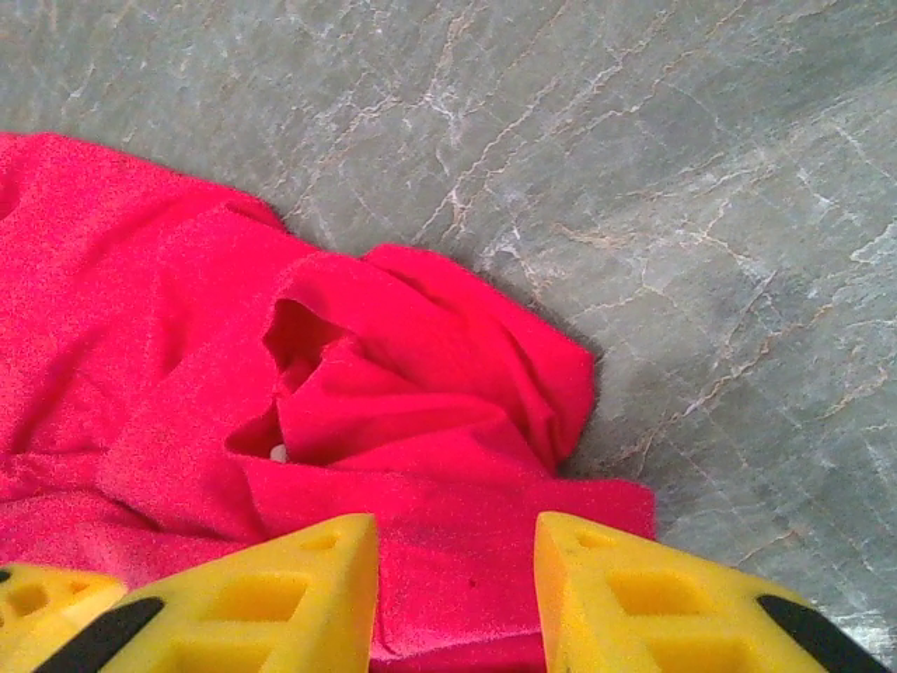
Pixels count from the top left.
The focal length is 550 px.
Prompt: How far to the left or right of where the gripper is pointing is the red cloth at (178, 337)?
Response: 149mm to the left.

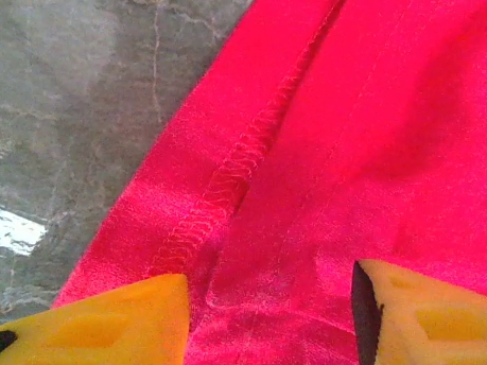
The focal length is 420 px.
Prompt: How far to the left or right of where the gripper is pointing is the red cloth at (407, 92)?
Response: 32mm to the right.

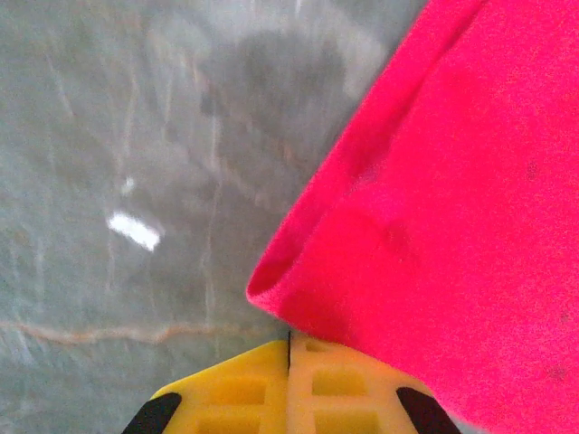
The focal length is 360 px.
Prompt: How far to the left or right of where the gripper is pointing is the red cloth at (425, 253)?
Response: 33mm to the right.

